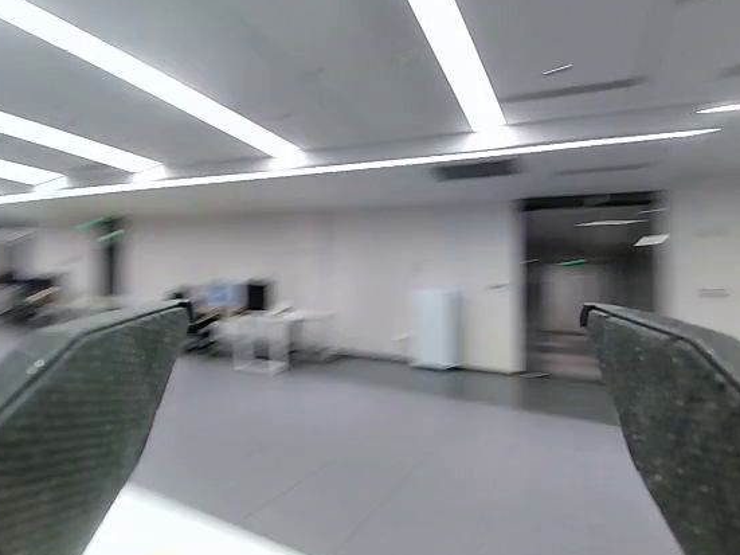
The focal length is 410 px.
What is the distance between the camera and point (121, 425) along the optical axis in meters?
0.07

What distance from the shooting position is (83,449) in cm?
6.4

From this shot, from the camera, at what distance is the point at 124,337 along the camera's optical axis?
74 mm

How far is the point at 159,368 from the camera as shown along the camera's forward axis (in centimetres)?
8.6

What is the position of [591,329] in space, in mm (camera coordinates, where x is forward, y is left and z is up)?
(91, -51, -12)

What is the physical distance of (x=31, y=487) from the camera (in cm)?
5.4

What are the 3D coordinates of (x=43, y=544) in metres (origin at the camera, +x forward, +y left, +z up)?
(0.056, 0.045, -0.037)

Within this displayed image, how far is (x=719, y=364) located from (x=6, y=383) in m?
0.10

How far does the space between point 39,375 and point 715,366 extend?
95 mm

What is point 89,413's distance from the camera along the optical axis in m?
0.07

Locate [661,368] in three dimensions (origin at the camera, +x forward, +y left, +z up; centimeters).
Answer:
(6.6, -4.9, -1.5)

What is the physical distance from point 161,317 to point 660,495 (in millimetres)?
100

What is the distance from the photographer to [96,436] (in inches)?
2.61

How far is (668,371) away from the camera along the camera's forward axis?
6.4 centimetres

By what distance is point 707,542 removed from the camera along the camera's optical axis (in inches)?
2.22
